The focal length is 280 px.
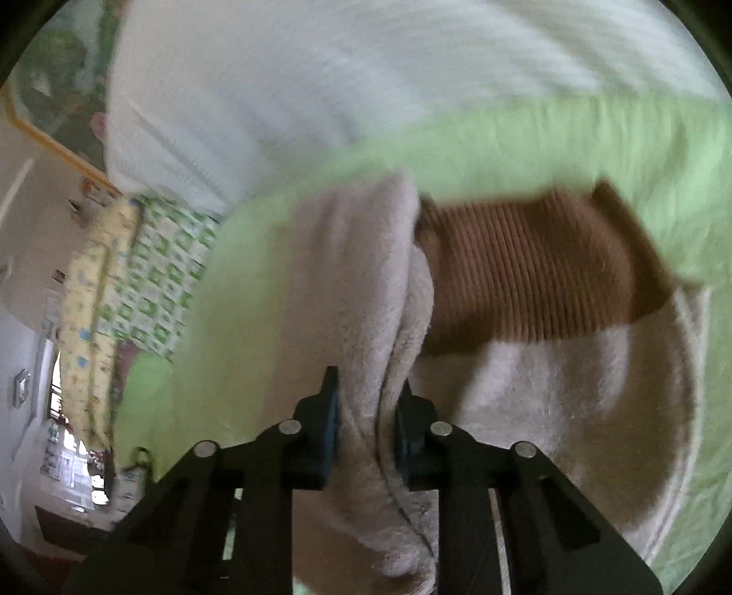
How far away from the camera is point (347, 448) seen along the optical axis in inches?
3.64

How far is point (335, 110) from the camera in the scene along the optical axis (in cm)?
22.5

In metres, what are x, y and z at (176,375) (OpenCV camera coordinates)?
(-0.392, 0.156, 0.482)

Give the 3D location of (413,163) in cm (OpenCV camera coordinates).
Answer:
(4.2, -11.5, 21.4)

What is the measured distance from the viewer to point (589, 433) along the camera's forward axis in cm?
8.6

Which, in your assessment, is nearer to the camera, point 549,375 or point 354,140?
point 549,375

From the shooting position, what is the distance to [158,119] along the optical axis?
236 mm

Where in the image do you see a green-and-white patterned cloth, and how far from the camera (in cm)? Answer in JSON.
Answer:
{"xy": [165, 274], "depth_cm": 49.4}

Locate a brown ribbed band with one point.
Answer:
[525,265]

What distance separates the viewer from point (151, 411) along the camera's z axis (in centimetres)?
51.0

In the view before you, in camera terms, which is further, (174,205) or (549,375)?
(174,205)

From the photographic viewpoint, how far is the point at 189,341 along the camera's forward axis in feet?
1.55

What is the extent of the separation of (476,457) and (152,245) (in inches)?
26.08

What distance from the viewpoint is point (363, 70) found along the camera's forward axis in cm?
17.4

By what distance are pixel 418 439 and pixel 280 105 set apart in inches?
11.78

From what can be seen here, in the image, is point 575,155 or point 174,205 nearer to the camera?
point 575,155

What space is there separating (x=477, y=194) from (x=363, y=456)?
7.01 inches

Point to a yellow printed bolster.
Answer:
[92, 301]

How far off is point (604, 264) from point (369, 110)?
0.23 metres

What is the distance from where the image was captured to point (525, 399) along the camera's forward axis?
109mm
